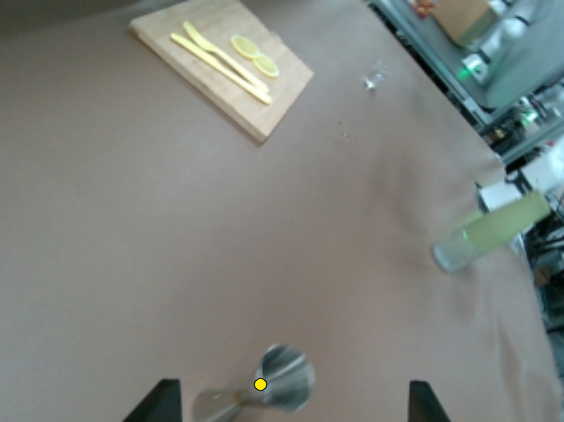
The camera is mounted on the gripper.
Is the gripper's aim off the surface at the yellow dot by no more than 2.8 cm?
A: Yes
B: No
B
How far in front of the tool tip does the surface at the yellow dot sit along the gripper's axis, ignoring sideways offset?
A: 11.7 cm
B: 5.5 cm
A
